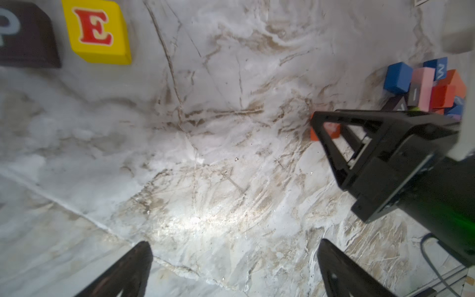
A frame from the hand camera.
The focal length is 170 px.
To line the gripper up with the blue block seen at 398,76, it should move 213 millimetres right and 74 millimetres up.
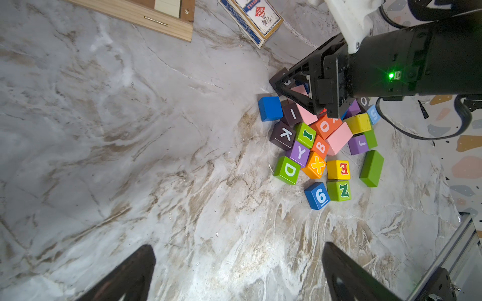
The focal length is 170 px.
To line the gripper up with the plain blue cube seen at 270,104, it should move 45 millimetres right and 41 millimetres up.
